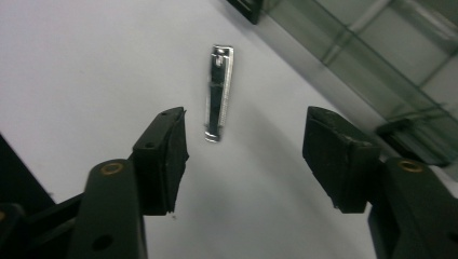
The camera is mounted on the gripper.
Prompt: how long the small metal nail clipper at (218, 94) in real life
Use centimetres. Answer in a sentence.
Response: The span of the small metal nail clipper at (218, 94) along its longest direction is 5.8 centimetres.

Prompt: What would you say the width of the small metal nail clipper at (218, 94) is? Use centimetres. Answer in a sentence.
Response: A gripper closing on the small metal nail clipper at (218, 94) needs an opening of about 1.1 centimetres.

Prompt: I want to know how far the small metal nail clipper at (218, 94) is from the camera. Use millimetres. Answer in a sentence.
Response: The camera is separated from the small metal nail clipper at (218, 94) by 136 millimetres.

